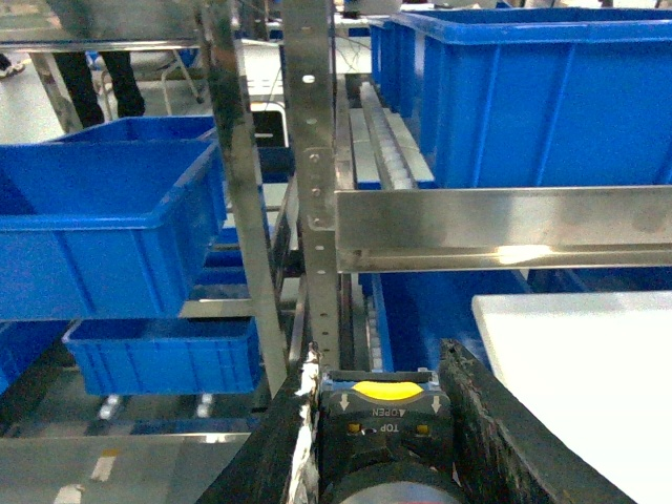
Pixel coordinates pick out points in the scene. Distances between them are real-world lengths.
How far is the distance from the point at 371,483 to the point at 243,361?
34.99 inches

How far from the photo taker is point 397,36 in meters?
0.71

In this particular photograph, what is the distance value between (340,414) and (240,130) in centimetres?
45.6

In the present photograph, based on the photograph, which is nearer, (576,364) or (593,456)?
(593,456)

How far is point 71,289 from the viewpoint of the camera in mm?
547

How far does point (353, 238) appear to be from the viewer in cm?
45.4

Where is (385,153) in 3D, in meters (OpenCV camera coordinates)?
(0.057, -0.143, 0.569)

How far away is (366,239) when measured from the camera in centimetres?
45.4

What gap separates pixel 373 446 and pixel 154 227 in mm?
472

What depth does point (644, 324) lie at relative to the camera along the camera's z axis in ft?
1.74

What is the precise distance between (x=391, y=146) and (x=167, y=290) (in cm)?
36.1

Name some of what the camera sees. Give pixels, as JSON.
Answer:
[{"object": "shelf rail", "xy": [504, 225]}]

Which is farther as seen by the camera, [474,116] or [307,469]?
[474,116]

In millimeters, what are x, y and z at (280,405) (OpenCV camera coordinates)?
(-11, 26, 74)

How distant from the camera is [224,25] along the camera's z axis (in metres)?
0.42

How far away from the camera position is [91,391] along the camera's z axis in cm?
95.1

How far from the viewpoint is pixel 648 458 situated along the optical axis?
1.311 feet

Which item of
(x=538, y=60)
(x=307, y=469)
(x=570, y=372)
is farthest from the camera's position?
(x=570, y=372)
